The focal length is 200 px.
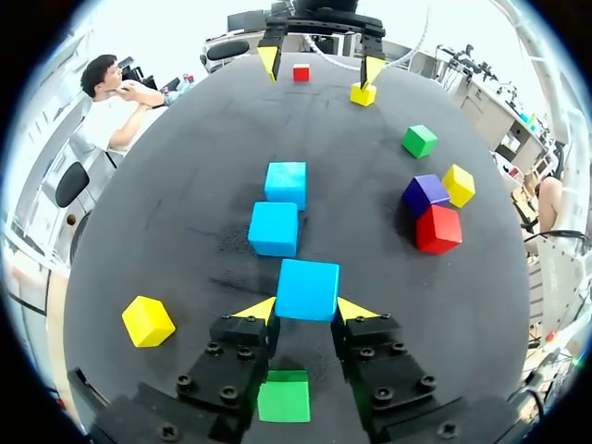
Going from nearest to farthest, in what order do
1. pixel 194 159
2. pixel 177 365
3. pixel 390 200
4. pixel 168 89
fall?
pixel 177 365 < pixel 390 200 < pixel 194 159 < pixel 168 89

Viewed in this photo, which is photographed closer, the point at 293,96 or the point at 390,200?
the point at 390,200

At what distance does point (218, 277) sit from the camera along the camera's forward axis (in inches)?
5.46

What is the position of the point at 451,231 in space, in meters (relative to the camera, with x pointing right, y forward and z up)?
(0.118, 0.124, -0.005)

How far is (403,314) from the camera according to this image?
0.12 meters

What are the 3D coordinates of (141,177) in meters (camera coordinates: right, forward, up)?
(-0.226, 0.193, 0.068)

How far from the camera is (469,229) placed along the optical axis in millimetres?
158

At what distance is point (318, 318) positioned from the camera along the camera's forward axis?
3.42 inches

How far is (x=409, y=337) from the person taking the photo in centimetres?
11.6

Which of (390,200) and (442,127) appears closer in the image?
(390,200)

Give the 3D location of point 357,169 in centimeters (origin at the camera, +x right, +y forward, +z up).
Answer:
(5.4, 19.0, 5.8)

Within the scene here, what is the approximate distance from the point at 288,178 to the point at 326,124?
133mm

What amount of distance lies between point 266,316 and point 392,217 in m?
0.14

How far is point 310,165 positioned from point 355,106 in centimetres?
15.6

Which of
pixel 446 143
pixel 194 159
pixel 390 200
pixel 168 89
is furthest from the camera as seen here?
pixel 168 89

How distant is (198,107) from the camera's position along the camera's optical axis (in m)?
0.27

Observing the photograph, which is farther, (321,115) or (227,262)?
(321,115)

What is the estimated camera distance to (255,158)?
0.20 meters

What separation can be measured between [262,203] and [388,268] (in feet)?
0.36

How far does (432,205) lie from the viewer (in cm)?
13.4

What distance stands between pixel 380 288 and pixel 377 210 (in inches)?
2.74

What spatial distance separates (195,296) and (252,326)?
9.2 centimetres

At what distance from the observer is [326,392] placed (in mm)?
99
